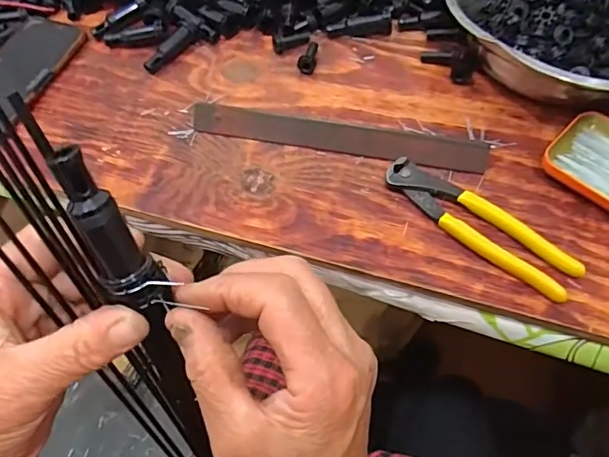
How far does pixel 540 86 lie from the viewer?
47.2cm

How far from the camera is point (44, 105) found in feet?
1.753

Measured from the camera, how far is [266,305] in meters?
0.209

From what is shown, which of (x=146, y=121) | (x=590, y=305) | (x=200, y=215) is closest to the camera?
(x=590, y=305)

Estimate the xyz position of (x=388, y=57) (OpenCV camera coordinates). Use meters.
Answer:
(0.086, -0.174, 0.534)

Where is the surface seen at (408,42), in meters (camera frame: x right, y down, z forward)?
(0.108, -0.193, 0.546)

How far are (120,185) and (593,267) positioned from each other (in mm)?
400

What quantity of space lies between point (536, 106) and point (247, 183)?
278 millimetres

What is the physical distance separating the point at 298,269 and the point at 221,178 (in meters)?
0.249

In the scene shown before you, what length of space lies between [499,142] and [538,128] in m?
0.039

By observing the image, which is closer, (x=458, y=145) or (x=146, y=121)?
(x=458, y=145)

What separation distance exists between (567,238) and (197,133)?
1.100 feet

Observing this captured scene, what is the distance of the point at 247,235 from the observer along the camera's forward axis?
1.431ft

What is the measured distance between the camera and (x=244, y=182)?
1.528ft

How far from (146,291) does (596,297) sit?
1.083ft

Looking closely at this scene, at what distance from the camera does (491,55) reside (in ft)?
1.612

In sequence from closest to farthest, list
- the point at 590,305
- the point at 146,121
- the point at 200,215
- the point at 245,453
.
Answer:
the point at 245,453
the point at 590,305
the point at 200,215
the point at 146,121

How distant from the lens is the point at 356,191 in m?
0.452

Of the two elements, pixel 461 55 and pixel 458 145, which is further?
pixel 461 55

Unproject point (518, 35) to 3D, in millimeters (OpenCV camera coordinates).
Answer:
(204, -184, 502)

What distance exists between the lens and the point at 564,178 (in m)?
0.434

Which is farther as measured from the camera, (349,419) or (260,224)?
(260,224)

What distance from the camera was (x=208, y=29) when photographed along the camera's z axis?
554 mm
